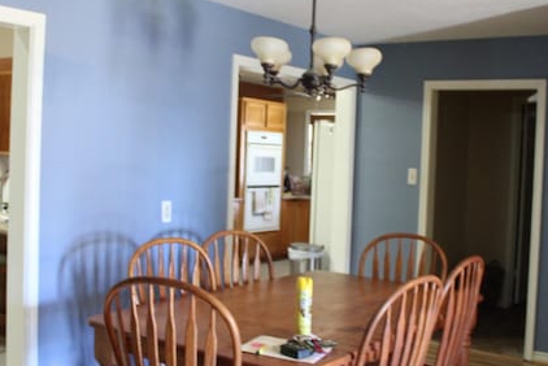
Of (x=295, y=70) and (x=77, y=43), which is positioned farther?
(x=295, y=70)

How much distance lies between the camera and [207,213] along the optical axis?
4.01m

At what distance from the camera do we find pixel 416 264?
5.21 meters

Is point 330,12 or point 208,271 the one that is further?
point 330,12

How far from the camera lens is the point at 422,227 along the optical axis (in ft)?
16.6

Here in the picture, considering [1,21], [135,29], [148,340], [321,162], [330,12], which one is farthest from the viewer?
[321,162]

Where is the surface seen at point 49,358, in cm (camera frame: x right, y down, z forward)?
(-106, 83, 321)

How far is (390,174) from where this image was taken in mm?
5200

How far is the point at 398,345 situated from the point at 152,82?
2065 millimetres

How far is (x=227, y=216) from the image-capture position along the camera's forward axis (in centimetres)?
413

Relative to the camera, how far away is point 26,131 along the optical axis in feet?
9.92

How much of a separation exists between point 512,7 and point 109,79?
2267mm

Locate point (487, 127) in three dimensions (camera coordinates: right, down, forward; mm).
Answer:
(2082, -538, 6510)

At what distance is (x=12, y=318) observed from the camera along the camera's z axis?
3.12m

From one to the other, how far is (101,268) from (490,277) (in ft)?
12.8

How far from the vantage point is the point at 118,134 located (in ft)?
11.2

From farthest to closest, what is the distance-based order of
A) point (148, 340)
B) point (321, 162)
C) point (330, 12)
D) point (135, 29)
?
point (321, 162) > point (330, 12) > point (135, 29) > point (148, 340)

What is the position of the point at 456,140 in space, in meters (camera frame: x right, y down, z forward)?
(1.71, -0.40, 6.28)

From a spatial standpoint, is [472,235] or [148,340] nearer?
[148,340]

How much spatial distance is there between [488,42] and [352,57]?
216cm

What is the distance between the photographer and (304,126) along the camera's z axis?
941 cm

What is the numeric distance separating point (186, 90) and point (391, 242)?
2303 mm

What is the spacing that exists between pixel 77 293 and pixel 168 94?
117 cm
